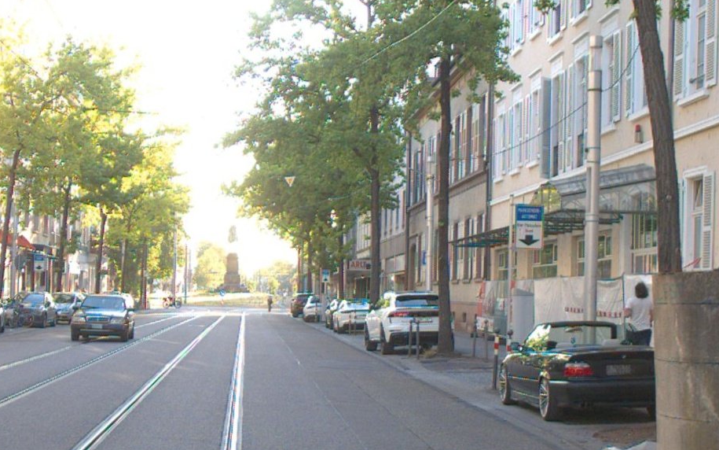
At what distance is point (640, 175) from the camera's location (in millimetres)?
31087

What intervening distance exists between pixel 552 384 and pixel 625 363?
1.19 metres

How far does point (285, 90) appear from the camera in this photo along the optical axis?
4860cm

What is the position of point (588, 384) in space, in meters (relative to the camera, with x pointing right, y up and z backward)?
(2.94, -1.96, -16.60)

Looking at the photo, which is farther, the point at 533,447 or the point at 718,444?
the point at 533,447

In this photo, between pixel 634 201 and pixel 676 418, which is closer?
pixel 676 418

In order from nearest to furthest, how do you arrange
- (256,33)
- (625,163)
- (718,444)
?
(718,444) → (625,163) → (256,33)

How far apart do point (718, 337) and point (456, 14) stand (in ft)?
63.9

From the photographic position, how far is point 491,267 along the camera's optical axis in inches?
1914

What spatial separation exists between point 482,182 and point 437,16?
64.4 ft

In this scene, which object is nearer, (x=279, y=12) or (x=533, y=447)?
(x=533, y=447)

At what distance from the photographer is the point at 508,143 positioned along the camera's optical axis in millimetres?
46341

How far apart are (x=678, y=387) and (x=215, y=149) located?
3939cm

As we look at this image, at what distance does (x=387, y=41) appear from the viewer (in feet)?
103

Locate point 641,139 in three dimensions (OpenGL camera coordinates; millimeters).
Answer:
(6672, 1912, -30965)

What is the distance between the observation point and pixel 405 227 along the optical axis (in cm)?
7437

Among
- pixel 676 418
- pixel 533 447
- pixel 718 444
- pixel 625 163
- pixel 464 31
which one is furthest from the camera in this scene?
pixel 625 163

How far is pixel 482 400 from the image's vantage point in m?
19.7

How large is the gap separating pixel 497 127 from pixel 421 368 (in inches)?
839

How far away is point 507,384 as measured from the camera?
20091 mm

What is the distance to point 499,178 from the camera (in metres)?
47.3

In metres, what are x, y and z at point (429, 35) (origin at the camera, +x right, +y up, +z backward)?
(1.63, 4.23, -30.33)

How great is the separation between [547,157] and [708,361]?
27896 millimetres
